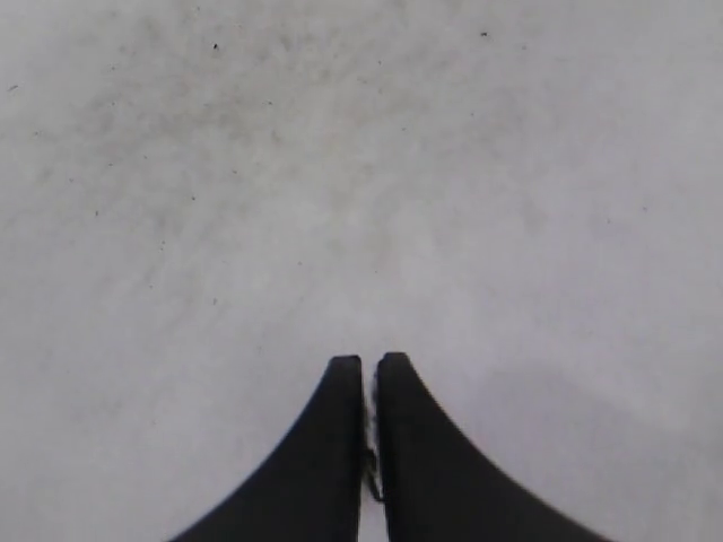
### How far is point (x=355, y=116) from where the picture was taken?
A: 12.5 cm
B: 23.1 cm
B

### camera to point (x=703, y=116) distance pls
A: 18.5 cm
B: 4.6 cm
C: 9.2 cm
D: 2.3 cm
A

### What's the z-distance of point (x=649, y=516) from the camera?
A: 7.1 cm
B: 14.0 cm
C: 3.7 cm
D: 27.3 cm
B

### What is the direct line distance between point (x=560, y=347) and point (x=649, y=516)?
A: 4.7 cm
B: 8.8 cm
A

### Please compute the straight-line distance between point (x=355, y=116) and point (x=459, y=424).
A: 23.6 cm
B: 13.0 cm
B

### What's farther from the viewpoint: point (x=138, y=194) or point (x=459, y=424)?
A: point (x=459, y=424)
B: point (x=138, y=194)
B

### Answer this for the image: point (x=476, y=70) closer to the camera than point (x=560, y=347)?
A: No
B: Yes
A

